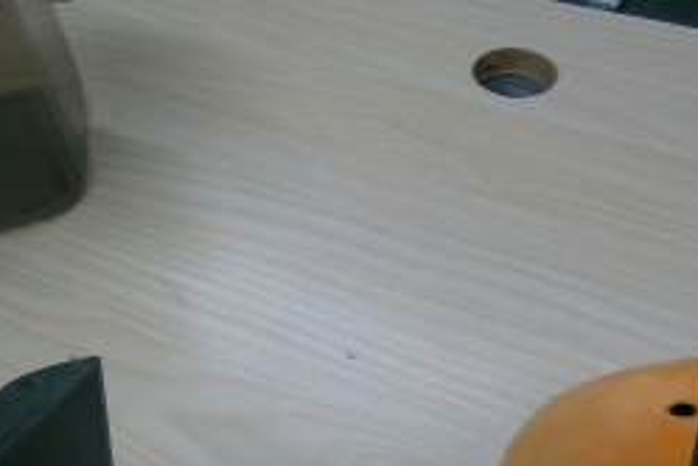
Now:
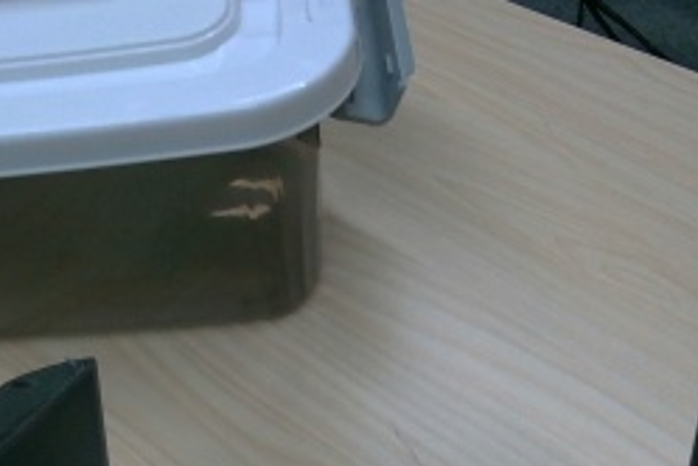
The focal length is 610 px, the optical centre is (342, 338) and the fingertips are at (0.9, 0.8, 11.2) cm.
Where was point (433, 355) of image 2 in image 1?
[195, 219]
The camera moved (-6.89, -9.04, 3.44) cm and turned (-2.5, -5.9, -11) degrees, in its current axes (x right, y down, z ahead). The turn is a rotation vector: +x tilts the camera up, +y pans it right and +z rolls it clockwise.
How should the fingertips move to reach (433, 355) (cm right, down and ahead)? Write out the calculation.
In image 1: (195, 219)
Lens distortion: small
Without the rotation = (195, 219) rotated by (2.5, 5.9, 11) degrees = (286, 174)
Shift in y = 174 − 355 = -181 px
Pixels from centre = 174 − 338 = -164 px
Depth = (focal length × move down − pixels from centre × move ahead) ÷ shift = (610 × (-9.04) − (-164) × 3.44) ÷ (-181) = (-5514.4 − (-564.16)) ÷ (-181) = -4950.24 ÷ (-181) = 27.3 cm
Right of the camera = (x − centre x) × depth ÷ focal length = (433 − 342) × 27.3 ÷ 610 = 4.1 cm
Down from the camera = (y − centre y) × depth ÷ focal length = (355 − 338) × 27.3 ÷ 610 = 0.8 cm
Offset = (right, down, depth) − fingertips = (4.1, 0.8, 27.3) − (0.9, 0.8, 11.2) = (3.2, 0.0, 16.1) cm
If I closed now, would that point be between the fingertips? no
